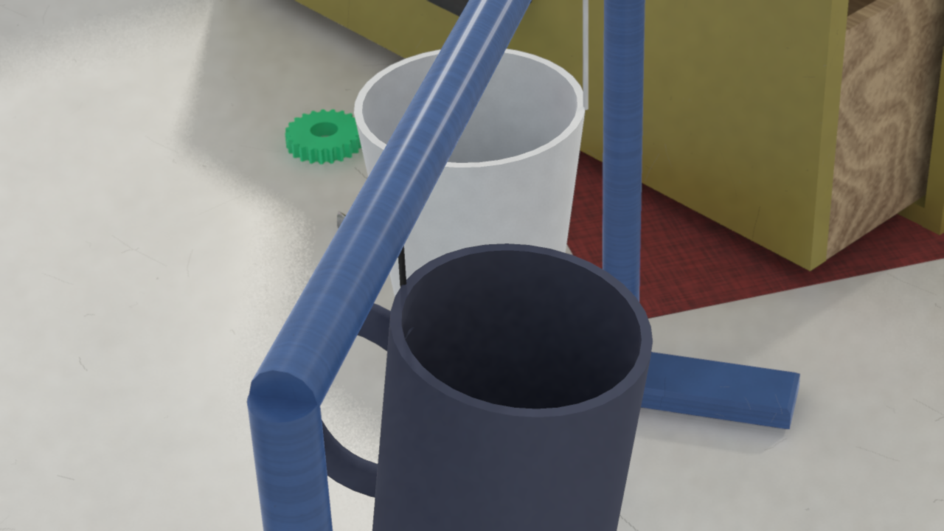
Does the point at (392, 15) appear closer to the camera than the mug at pixel (509, 357) in this picture? Return JSON.
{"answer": false}
Compute the depth of the point at (409, 3) in camera coordinates. Give it in cm. Return JSON.
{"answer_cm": 111.7}
Could you estimate how far the point at (939, 179) is from the camera in cm? Return JSON.
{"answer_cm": 99.2}
How far off is the gear at pixel (327, 147) from whoever took this picture in cm? Return JSON.
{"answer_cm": 107.8}
